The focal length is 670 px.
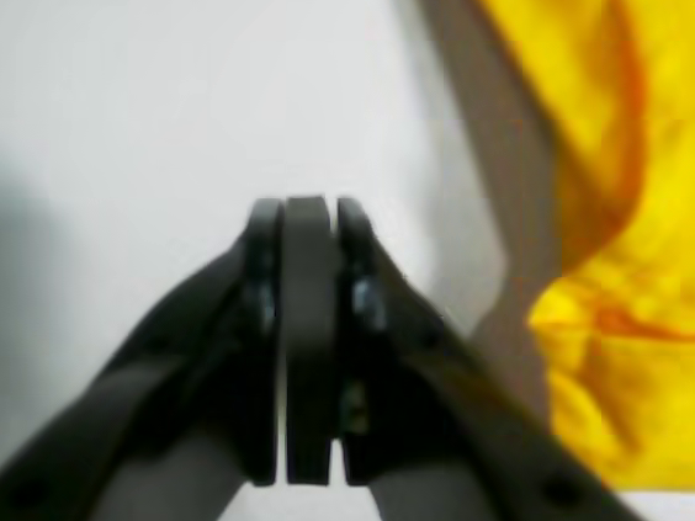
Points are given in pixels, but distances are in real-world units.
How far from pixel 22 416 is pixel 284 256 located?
0.161m

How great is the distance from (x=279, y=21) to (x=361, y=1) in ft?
0.085

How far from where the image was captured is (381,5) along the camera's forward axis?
0.203 meters

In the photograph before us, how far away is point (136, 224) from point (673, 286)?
0.160 metres

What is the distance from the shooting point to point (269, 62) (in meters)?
0.206

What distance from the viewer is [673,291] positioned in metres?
0.191

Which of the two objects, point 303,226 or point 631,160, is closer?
point 303,226

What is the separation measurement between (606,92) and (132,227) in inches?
5.78

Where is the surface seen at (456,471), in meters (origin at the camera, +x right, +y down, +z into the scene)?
(0.011, 0.022, 0.070)

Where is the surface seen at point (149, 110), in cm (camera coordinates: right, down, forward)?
(-6.4, -4.8, 21.0)

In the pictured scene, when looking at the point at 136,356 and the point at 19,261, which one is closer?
the point at 136,356

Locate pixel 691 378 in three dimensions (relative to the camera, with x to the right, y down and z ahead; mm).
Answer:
(94, 32, 191)

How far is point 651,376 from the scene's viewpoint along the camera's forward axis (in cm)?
19.1

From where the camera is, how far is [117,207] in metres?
0.212

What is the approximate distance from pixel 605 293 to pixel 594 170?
0.114 ft

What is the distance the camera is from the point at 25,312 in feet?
0.704

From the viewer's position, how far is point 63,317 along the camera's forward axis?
0.703ft

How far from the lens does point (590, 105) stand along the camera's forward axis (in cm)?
19.0

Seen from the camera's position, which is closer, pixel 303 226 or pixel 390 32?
pixel 303 226

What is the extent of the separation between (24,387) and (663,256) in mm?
200

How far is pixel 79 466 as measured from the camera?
0.208 ft
